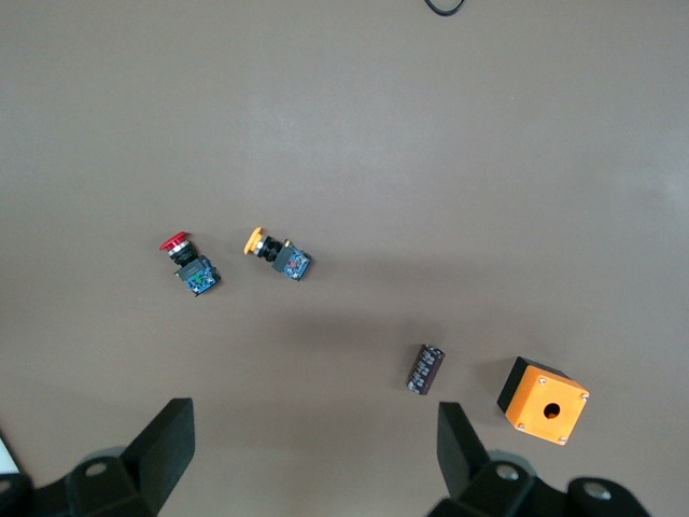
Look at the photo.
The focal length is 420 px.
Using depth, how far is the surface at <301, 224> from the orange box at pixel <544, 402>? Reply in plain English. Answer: I'd say 0.378 m.
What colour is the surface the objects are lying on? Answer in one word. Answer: Grey
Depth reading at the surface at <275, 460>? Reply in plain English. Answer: 0.589 m.
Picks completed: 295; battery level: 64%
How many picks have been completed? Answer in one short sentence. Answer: 295 picks have been completed.
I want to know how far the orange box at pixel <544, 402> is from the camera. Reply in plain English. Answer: Roughly 0.517 m.
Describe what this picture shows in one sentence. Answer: A gripper's two dark fingers reach over a plain grey surface with two push-button switches, a small dark cylinder and a box with a hole in it.
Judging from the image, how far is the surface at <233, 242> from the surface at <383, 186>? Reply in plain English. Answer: Roughly 0.207 m in a straight line.
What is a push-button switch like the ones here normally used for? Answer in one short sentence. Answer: It is pressed by hand to control an electrical circuit, such as starting or stopping a machine.
